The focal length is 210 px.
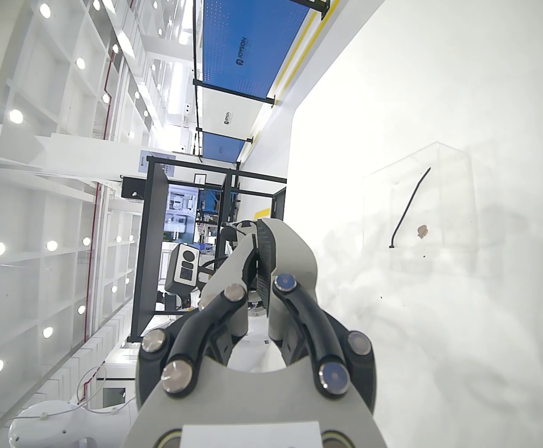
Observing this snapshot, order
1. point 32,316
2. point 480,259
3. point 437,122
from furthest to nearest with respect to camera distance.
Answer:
point 32,316, point 437,122, point 480,259

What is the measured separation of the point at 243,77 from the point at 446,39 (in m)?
2.72

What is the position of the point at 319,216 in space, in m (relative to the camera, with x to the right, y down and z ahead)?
(0.095, -0.007, 0.439)

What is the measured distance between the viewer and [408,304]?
0.23m

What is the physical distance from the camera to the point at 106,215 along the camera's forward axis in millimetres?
4203

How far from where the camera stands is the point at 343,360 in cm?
6.2

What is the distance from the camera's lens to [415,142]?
246 mm

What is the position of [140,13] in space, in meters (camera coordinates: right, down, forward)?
(-2.575, -4.132, 3.733)

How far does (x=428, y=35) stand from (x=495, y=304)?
297mm

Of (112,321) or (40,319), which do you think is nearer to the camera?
(40,319)

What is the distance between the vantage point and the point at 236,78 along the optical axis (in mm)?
2447

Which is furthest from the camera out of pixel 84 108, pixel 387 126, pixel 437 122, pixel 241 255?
pixel 84 108

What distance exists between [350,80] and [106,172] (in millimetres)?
4152

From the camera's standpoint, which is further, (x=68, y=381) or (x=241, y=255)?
(x=68, y=381)

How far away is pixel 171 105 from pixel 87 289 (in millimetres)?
4471

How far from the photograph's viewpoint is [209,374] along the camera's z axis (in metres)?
0.06

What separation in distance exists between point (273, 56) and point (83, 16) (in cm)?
337.1

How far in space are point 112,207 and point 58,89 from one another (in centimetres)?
231.0

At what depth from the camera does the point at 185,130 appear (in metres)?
5.02

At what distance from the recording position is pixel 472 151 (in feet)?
0.61

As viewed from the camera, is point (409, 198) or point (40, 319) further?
point (40, 319)

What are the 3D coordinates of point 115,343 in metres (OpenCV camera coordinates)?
(-3.480, 2.698, 4.427)

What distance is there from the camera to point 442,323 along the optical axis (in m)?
0.20
